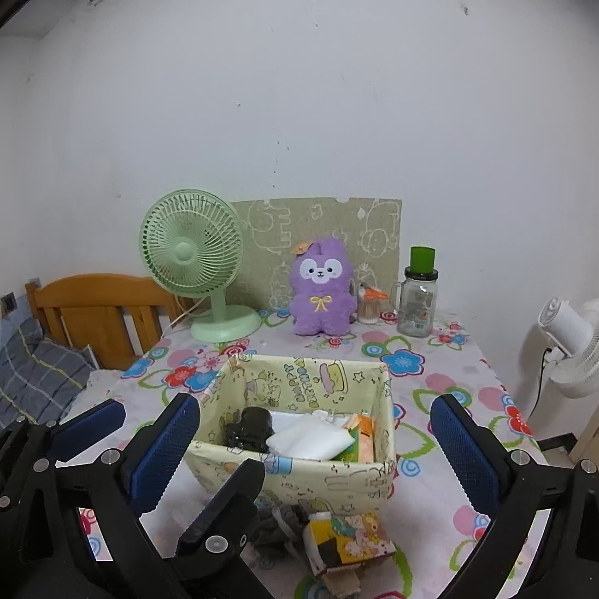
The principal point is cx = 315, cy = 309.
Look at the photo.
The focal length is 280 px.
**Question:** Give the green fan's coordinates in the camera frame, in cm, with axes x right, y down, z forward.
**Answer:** (-22.1, -14.9, 45.6)

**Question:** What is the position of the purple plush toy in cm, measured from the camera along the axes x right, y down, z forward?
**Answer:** (1.7, -2.2, 57.9)

